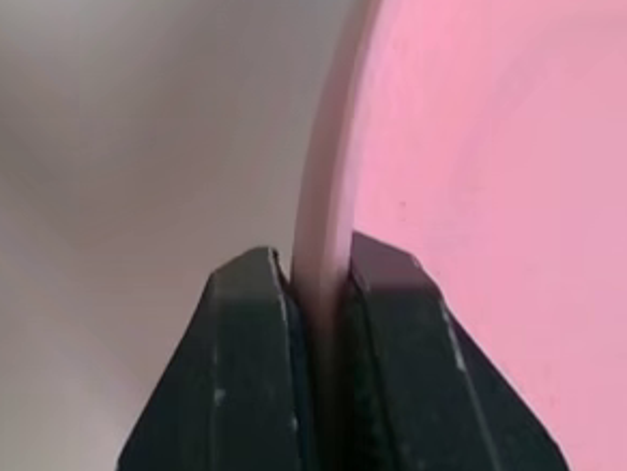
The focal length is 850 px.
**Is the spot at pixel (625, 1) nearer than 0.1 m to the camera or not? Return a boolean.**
False

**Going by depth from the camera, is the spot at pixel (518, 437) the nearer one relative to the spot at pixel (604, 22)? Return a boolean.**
True

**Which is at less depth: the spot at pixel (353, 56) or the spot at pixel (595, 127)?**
The spot at pixel (353, 56).

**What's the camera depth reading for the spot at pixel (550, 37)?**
0.151 m.

